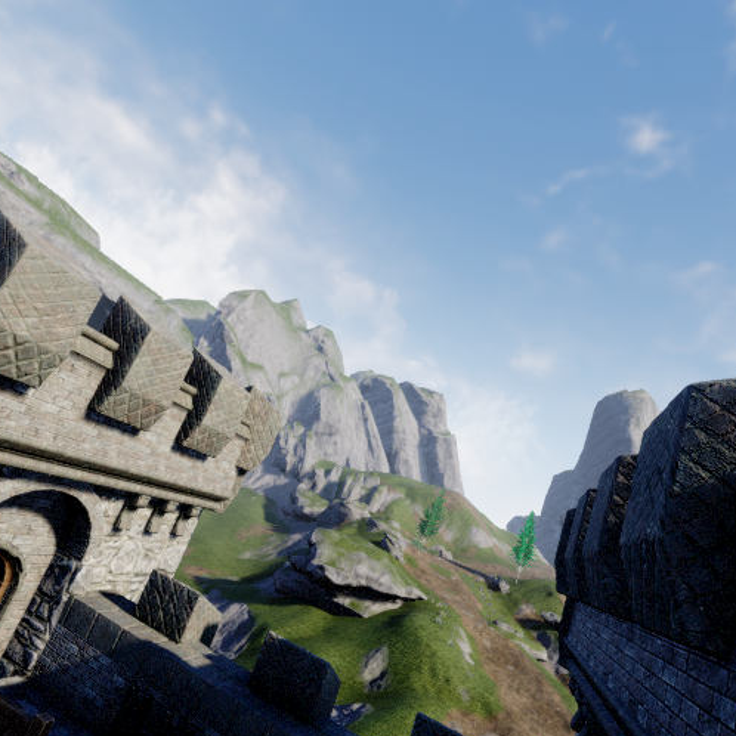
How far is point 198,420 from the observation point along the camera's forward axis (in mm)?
10712

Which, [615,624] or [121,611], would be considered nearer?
[615,624]

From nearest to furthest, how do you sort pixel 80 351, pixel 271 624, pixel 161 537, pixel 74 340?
1. pixel 74 340
2. pixel 80 351
3. pixel 161 537
4. pixel 271 624

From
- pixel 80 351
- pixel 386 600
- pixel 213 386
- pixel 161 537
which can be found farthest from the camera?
pixel 386 600

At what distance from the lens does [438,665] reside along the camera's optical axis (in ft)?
124

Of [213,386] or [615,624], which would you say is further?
[213,386]

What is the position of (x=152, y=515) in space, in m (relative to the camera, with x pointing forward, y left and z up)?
(11.19, 5.20, -3.56)

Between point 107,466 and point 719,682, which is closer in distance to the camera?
point 719,682

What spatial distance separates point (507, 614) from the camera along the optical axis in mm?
59794

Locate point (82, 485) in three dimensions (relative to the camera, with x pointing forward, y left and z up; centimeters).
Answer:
(920, 569, -235)

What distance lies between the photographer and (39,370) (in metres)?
7.17

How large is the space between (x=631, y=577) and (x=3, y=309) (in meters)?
8.10

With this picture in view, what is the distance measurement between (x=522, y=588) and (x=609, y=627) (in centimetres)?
6864

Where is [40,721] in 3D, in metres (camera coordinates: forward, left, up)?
(4.64, 3.33, -3.60)

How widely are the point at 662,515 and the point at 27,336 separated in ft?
26.1

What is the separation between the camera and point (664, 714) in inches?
147

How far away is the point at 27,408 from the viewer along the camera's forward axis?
750 cm

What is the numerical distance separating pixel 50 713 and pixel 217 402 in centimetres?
651

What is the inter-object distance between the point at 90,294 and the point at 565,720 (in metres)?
45.2

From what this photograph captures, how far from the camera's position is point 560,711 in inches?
1475

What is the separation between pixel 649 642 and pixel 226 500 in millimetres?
10895

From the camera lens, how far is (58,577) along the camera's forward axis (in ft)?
31.6

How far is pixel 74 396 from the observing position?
8.21 meters
